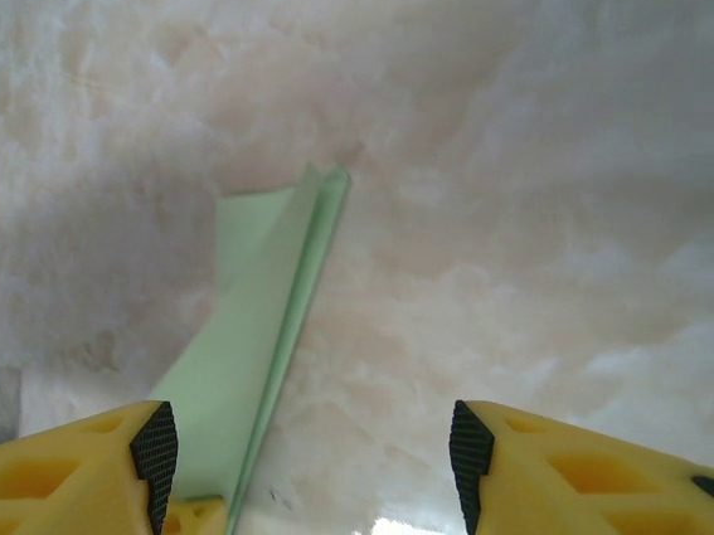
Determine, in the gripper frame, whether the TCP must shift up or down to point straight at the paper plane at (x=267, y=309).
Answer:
down
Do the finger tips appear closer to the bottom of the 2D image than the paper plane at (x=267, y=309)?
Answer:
yes
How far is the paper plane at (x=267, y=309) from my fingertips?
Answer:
11.8cm
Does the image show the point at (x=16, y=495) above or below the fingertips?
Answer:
below
